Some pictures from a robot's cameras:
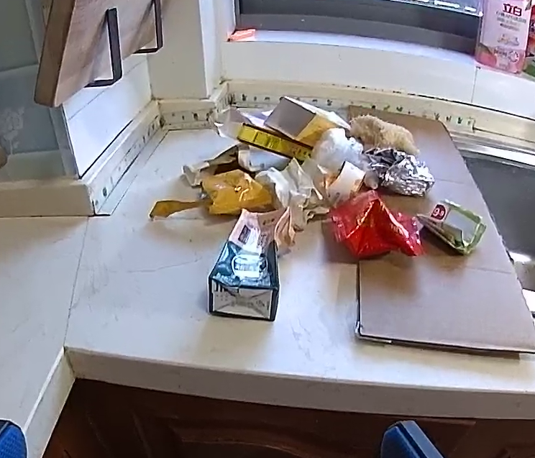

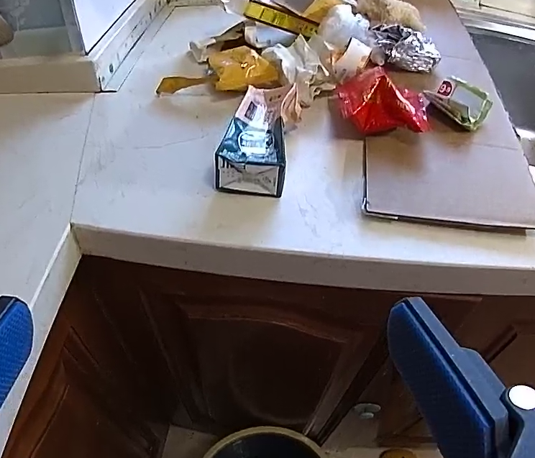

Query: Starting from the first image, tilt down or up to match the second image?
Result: down
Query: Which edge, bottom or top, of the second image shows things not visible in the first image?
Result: bottom
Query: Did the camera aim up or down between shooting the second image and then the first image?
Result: up
